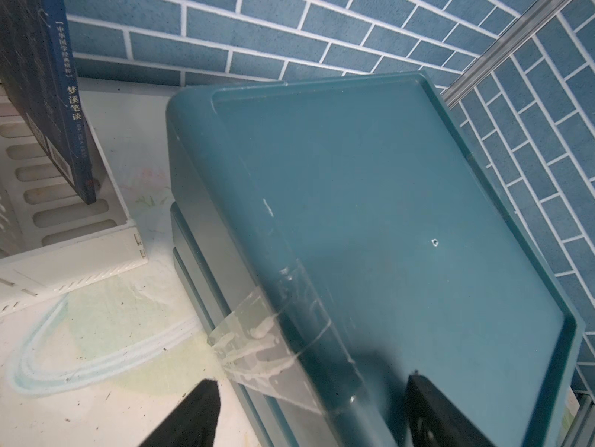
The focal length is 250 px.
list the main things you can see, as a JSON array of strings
["teal plastic container", "clear tape", "white plastic basket", "dark blue book", "tiled wall", "white surface", "black gripper fingers"]

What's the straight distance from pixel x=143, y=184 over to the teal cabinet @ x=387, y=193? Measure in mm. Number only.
286

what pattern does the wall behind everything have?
It has a blue brick-style tile pattern with pale grout lines.

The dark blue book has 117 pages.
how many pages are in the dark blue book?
The dark blue book has 117 pages.

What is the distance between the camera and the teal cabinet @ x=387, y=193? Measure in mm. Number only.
133

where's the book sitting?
It's standing in the white slotted plastic basket on the left.

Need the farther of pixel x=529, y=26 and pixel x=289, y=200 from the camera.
pixel x=529, y=26

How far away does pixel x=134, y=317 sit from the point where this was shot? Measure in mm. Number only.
255

